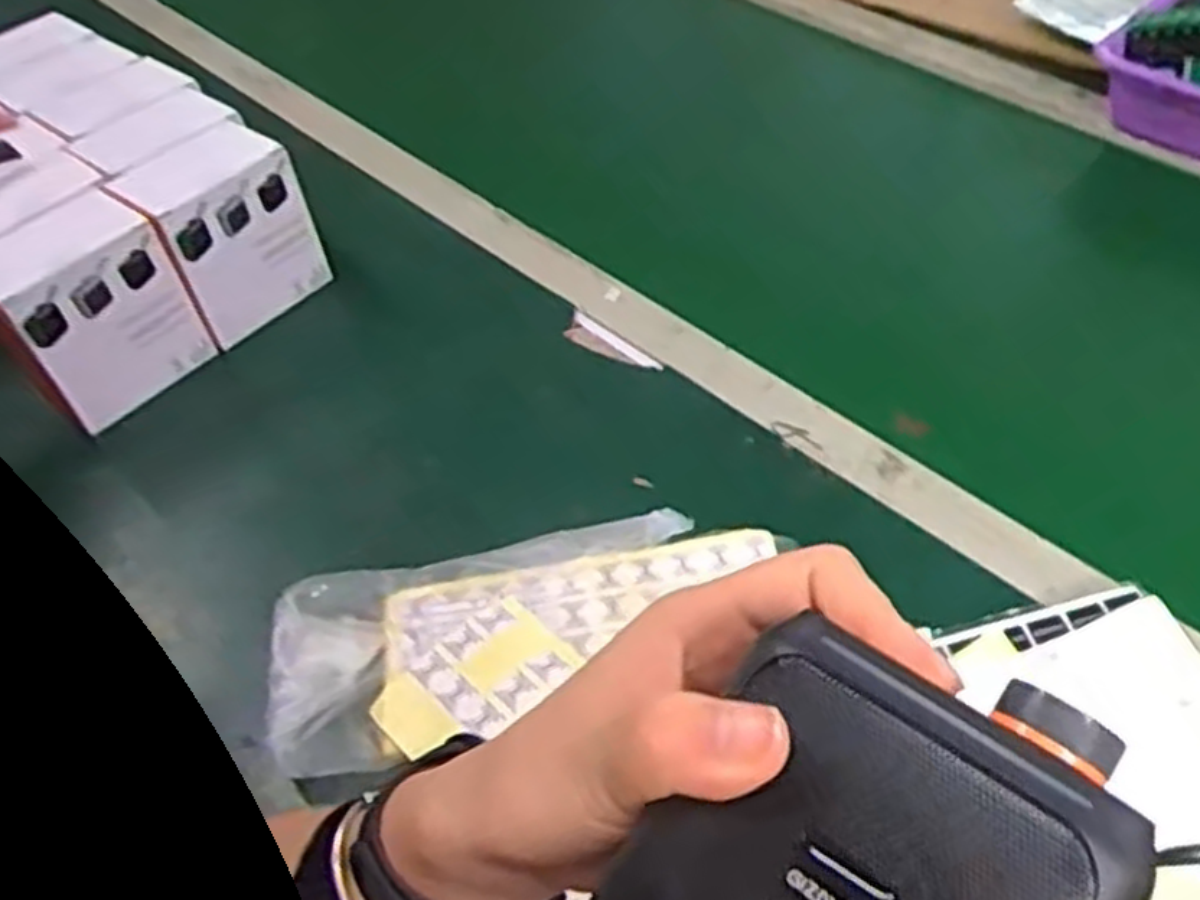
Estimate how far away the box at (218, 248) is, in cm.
72.0
